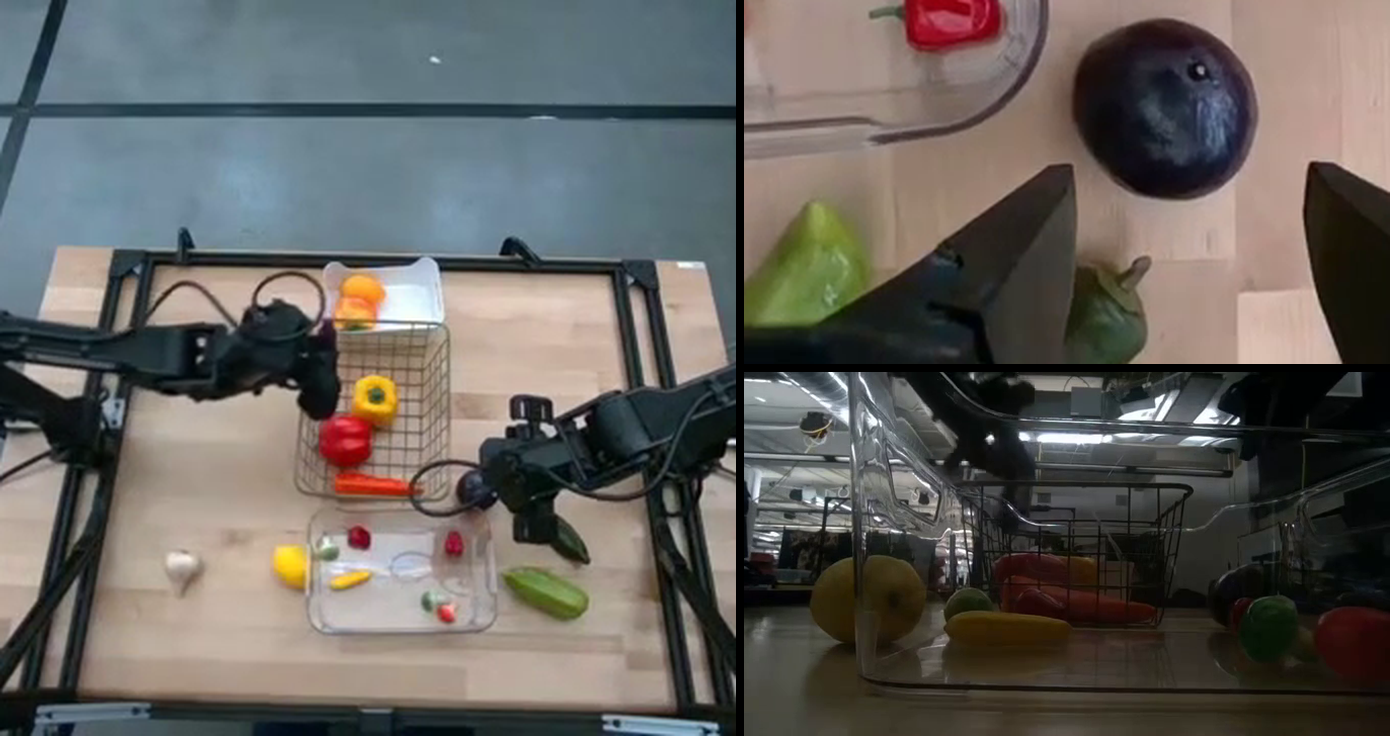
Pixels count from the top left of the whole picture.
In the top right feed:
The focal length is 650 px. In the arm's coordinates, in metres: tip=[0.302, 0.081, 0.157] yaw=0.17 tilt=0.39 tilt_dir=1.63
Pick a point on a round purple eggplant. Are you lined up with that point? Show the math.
Round purple eggplant: at (1166, 107)
Going straight down, the gripper lands at: (1139, 165)
Offset right in the picture ≈ 0.009 m
Offset up in the picture ≈ 0.020 m
Picture right, in the arm's axes = (cos(yaw), sin(yaw)) = (cos(0.17), sin(0.17)) = (0.986, 0.169)
Picture up, in the arm's axes = (-sin(yaw), cos(yaw)) = (-0.169, 0.986)
Move = offset right × picture right + offset up × picture up = 0.009 × (0.986, 0.169) + 0.020 × (-0.169, 0.986) = (0.005, 0.021) m
Goal = tip + move = (0.302, 0.081) + (0.005, 0.021) = (0.307, 0.102) m
Length of the move = √(0.005² + 0.021²) = 0.022 m
Lined up (within 0.02 m)? 0.022 ≥ 0.02, so no
